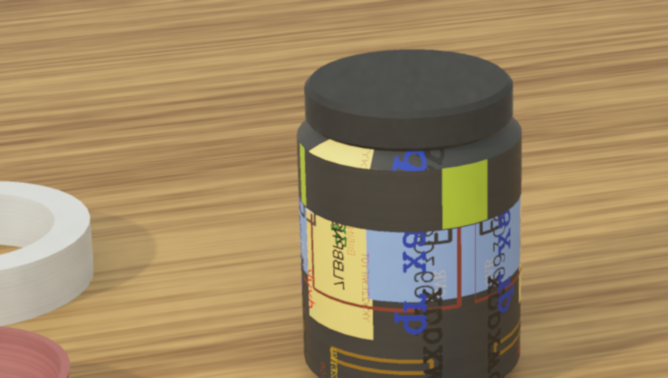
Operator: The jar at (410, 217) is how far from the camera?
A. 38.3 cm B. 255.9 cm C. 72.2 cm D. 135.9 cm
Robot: C. 72.2 cm
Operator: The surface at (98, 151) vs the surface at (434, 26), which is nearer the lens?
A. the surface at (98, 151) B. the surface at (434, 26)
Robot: A. the surface at (98, 151)
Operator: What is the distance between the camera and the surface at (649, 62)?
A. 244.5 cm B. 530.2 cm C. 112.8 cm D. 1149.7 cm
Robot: C. 112.8 cm
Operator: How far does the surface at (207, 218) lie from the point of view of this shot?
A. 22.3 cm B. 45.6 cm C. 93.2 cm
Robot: C. 93.2 cm
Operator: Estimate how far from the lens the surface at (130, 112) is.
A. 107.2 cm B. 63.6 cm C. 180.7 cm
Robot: A. 107.2 cm
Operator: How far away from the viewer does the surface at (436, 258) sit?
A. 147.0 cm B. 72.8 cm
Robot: B. 72.8 cm
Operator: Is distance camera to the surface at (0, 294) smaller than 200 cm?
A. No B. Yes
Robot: B. Yes
